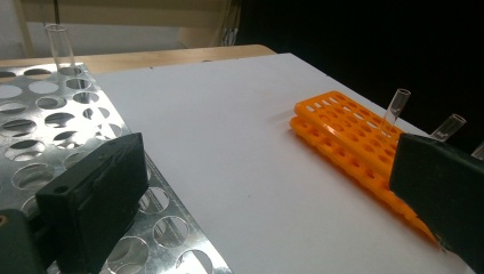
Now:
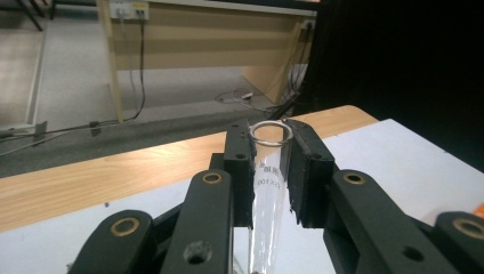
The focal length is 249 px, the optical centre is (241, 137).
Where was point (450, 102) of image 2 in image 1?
[352, 55]
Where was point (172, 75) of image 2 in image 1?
[101, 38]
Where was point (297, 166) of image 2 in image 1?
on the gripper
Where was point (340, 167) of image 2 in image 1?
[233, 76]
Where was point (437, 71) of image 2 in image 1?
[343, 28]
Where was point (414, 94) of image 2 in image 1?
[327, 50]
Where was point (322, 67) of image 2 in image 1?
[251, 28]
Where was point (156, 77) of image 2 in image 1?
[82, 39]
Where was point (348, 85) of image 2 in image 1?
[276, 45]
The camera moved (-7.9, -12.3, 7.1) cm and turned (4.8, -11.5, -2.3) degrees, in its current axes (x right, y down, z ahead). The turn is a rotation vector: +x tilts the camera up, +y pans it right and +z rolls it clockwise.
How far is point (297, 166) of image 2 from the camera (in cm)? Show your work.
In image 1: it moves with the camera, so can't triangulate
Depth by eye ≈ 8.8 cm
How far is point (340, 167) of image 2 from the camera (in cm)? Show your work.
In image 1: (233, 76)
Lens distortion: small
Without the rotation = (233, 76) rotated by (-4.8, 11.5, 2.3) degrees = (285, 98)
Disparity in y = 98 - 167 = -69 px
Pixels from centre = 98 - 137 = -39 px
Depth = (focal length * move down - pixels from centre * move ahead) / disparity = (249 * (-12.3) - (-39) * 7.1) / (-69) = (-3062.7 - (-276.9)) / (-69) = -2785.8 / (-69) = 40.4 cm
